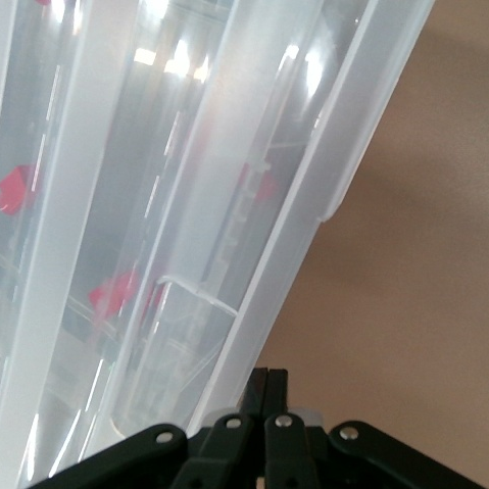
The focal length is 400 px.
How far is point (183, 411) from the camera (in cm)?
23.3
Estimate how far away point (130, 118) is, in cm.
18.9
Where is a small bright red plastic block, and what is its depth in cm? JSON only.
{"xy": [16, 194], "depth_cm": 19.8}
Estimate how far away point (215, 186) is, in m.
0.20
